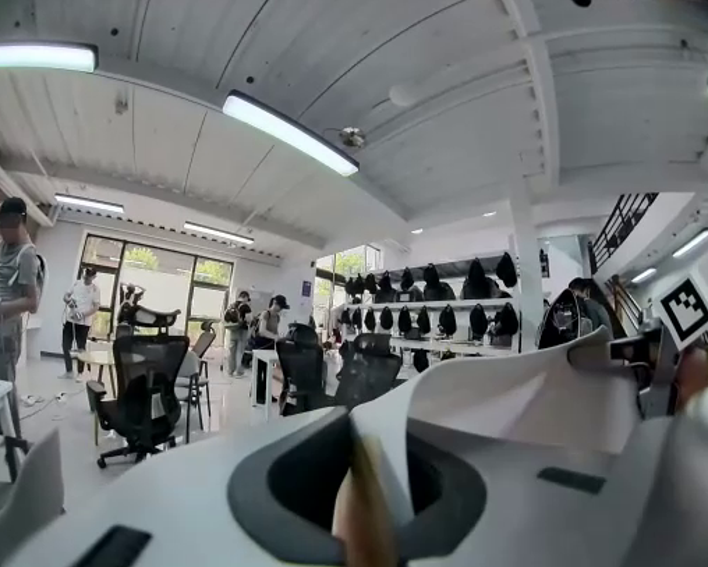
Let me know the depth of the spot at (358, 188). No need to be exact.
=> 228 cm
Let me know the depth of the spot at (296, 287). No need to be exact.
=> 500 cm
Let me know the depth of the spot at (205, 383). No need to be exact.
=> 175 cm
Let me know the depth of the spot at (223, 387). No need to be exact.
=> 263 cm
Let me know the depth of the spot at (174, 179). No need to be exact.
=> 209 cm
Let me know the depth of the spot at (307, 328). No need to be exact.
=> 155 cm
